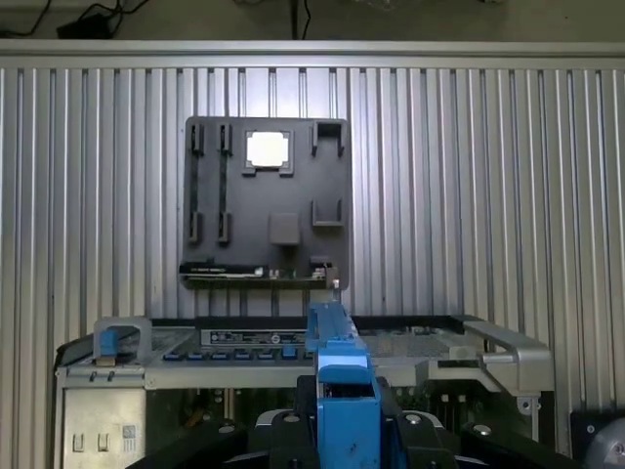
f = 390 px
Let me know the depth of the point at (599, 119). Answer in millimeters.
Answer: Roughly 515 millimeters from the viewpoint.
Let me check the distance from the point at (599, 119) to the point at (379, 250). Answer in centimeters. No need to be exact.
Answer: ~35 centimeters
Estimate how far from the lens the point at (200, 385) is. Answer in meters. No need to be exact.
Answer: Maybe 0.31 meters.
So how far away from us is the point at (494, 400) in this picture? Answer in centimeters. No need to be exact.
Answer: It's 41 centimeters away.
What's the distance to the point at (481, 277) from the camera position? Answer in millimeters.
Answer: 495 millimeters, roughly.
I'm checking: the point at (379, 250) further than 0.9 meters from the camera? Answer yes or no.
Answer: no
